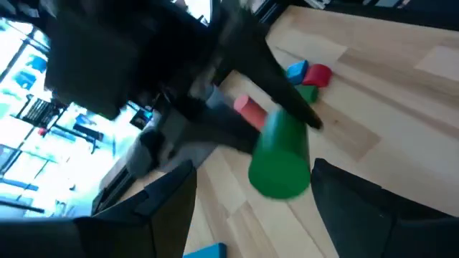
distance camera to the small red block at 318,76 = 339 mm.
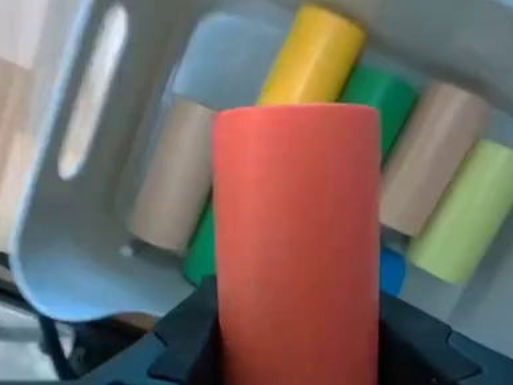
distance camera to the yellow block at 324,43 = 163 mm.
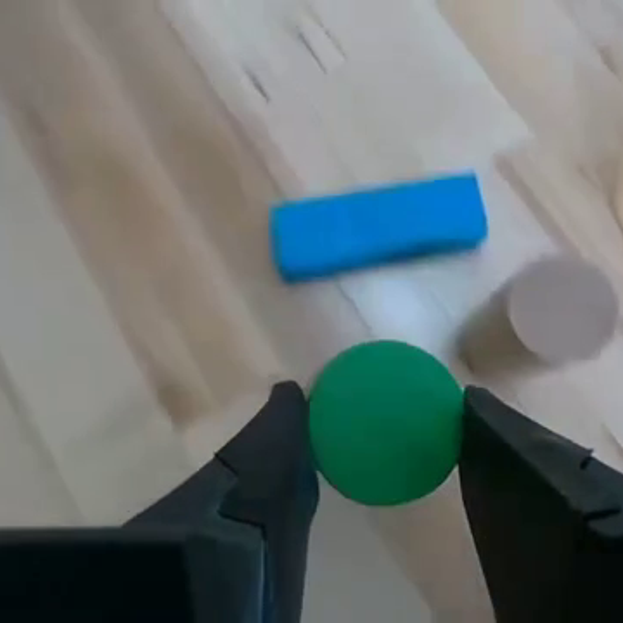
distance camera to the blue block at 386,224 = 203 mm.
